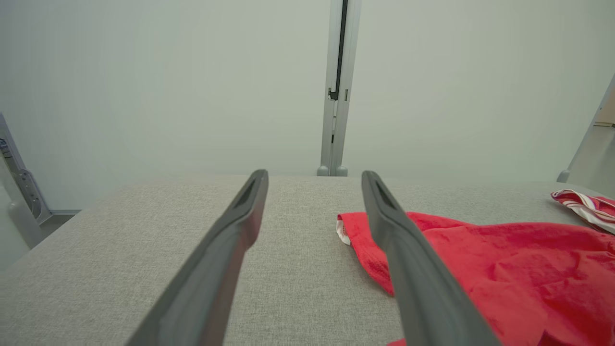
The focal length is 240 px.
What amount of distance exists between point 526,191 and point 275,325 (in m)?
0.547

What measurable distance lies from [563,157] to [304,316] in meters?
1.197

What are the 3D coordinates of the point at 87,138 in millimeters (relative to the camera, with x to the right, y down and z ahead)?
(-682, -82, 703)

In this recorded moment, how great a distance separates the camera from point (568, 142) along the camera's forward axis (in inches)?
32.64

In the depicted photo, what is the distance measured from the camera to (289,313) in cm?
22.0

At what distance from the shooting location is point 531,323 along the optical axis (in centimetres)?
18.3

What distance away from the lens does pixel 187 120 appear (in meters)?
0.711

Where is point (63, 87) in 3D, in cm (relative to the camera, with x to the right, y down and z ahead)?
(-70.1, -22.2, 63.6)

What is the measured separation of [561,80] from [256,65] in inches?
38.88

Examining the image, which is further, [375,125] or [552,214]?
[375,125]

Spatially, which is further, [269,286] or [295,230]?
[295,230]

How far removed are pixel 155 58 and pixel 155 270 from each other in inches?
24.06

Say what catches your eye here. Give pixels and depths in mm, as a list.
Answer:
- shorts (505, 269): 247 mm

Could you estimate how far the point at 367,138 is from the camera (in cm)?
77.6

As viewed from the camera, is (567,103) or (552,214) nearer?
(552,214)

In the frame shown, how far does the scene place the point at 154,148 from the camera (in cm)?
73.7

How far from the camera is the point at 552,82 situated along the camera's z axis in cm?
72.8

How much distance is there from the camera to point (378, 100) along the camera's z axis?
2.376 ft
